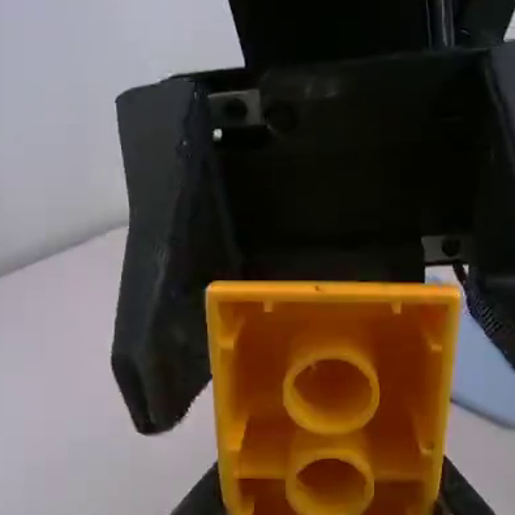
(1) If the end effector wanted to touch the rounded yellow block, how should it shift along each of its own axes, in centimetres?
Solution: left 0.0 cm, up 2.4 cm, back 1.3 cm
